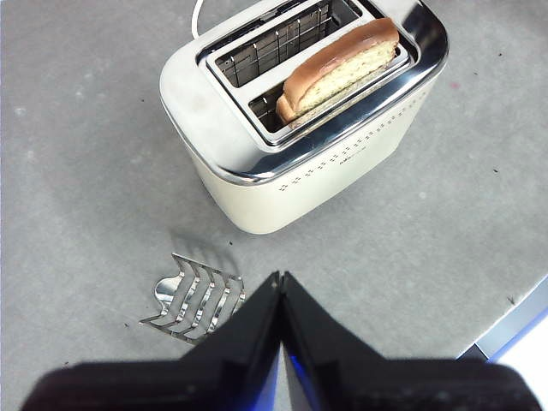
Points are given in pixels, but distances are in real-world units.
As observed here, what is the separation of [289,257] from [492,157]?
290 mm

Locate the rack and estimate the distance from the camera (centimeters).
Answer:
(195, 295), 44.7 centimeters

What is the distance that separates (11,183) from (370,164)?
0.451 m

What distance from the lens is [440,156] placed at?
0.502 metres

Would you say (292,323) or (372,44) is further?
(372,44)

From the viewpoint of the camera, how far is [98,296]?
449mm

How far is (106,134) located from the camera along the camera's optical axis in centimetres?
52.0

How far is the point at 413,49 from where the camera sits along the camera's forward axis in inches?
13.40

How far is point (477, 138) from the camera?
50.9 cm

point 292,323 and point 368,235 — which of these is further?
point 368,235

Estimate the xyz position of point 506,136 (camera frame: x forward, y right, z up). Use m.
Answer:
(0.510, 0.295, 0.090)

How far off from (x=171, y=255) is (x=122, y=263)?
57mm

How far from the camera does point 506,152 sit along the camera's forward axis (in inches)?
19.77

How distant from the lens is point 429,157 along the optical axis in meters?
0.501

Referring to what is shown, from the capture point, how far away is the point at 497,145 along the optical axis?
1.660 feet

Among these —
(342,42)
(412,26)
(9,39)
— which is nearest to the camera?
(342,42)

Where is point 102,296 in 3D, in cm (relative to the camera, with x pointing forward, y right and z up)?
(44.9, -20.4, -10.4)

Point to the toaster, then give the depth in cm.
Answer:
[257, 185], 30.5 cm

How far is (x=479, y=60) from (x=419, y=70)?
285 mm
